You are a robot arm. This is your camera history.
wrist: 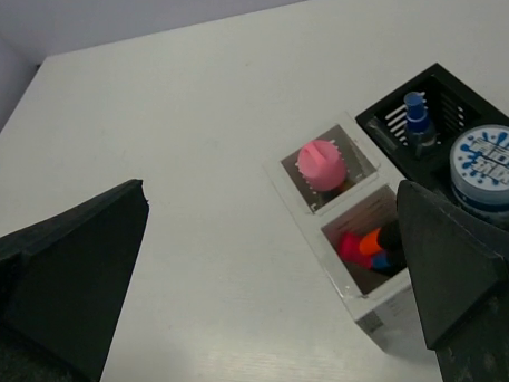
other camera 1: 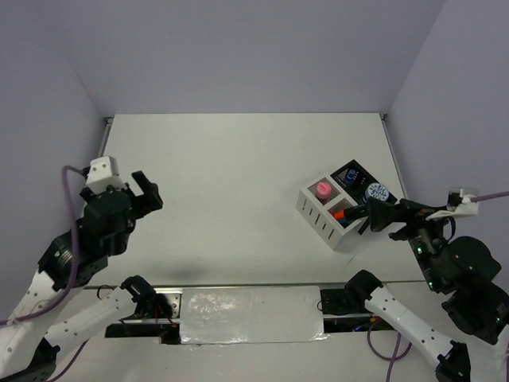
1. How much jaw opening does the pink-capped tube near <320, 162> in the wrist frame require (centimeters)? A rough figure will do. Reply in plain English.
To fit around the pink-capped tube near <320, 162> in the wrist frame, the fingers should spread 4 centimetres.
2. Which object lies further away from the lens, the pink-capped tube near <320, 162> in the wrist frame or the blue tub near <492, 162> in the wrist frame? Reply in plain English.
As for the pink-capped tube near <320, 162> in the wrist frame and the blue tub near <492, 162> in the wrist frame, the farther away is the pink-capped tube.
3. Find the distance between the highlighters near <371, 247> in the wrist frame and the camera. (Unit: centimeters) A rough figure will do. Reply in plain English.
The highlighters near <371, 247> in the wrist frame has a depth from the camera of 39 centimetres.
